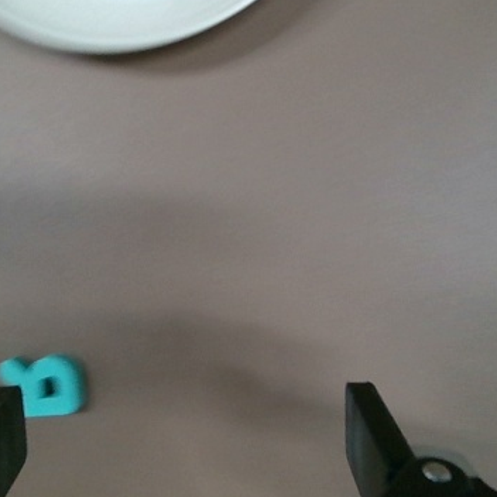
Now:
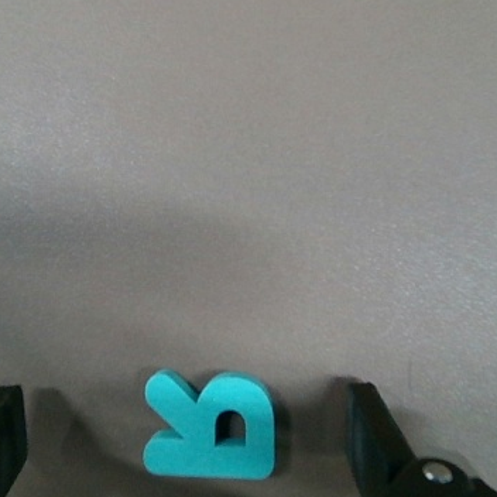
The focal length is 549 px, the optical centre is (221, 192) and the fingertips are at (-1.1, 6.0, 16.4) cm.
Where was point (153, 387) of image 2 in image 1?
[1, 369]
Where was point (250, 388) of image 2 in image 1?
[60, 362]
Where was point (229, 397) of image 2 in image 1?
[47, 369]
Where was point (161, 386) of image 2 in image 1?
[6, 367]
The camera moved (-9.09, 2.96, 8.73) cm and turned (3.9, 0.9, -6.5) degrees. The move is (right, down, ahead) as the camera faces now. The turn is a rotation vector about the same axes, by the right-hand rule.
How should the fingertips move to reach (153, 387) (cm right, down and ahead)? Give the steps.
In image 1: (1, 369)
Lens distortion: small
Corrected for the turn = (1, 369) rotated by (-3.9, -0.9, 6.5) degrees = (-36, 385)
Disparity in x = -36 - 153 = -189 px
Pixels from centre = -36 - 221 = -257 px
Depth = (focal length × move right - pixels from centre × move ahead) / disparity = (549 × (-9.09) - (-257) × 8.73) / (-189) = (-4990.41 - (-2243.61)) / (-189) = -2746.8 / (-189) = 14.5 cm
Right of the camera = (x - centre x) × depth / focal length = (153 - 221) × 14.5 / 549 = -1.8 cm
Down from the camera = (y - centre y) × depth / focal length = (387 - 192) × 14.5 / 549 = 5.2 cm
Offset = (right, down, depth) - fingertips = (-1.8, 5.2, 14.5) - (-1.1, 6.0, 16.4) = (-0.7, -0.8, -1.9) cm
Would the fingertips close on that exact spot? yes
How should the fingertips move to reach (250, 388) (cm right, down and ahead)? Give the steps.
In image 1: (60, 362)
Lens distortion: small
Corrected for the turn = (60, 362) rotated by (-3.9, -0.9, 6.5) degrees = (26, 384)
Disparity in x = 26 - 250 = -224 px
Pixels from centre = 26 - 221 = -195 px
Depth = (focal length × move right - pixels from centre × move ahead) / disparity = (549 × (-9.09) - (-195) × 8.73) / (-224) = (-4990.41 - (-1702.35)) / (-224) = -3288.06 / (-224) = 14.7 cm
Right of the camera = (x - centre x) × depth / focal length = (250 - 221) × 14.7 / 549 = 0.8 cm
Down from the camera = (y - centre y) × depth / focal length = (388 - 192) × 14.7 / 549 = 5.2 cm
Offset = (right, down, depth) - fingertips = (0.8, 5.2, 14.7) - (-1.1, 6.0, 16.4) = (1.9, -0.8, -1.7) cm
Would the fingertips close on that exact spot? yes
